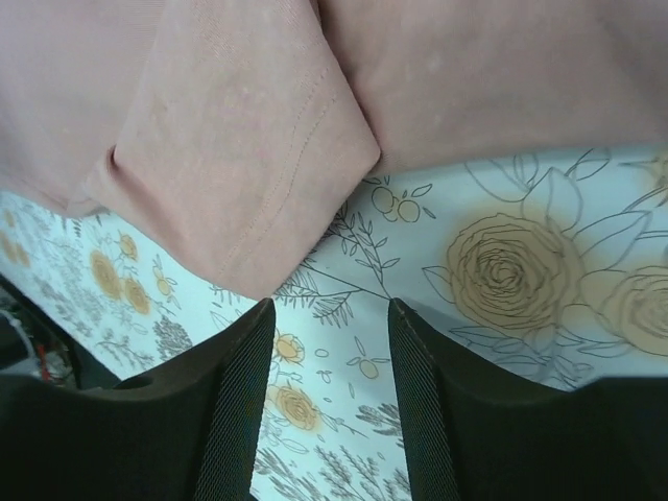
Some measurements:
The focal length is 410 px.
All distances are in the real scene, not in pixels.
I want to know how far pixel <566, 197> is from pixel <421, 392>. 6.8 cm
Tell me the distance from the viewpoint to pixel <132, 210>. About 19.2 cm from the camera.
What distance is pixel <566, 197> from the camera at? Close to 11.2 cm.
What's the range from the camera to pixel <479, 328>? 14.1 cm or so.
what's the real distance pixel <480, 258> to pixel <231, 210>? It's about 9.9 cm.
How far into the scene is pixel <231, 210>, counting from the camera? Maybe 16.8 cm.
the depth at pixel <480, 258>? I'd estimate 13.2 cm.
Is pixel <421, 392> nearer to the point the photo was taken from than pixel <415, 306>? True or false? true
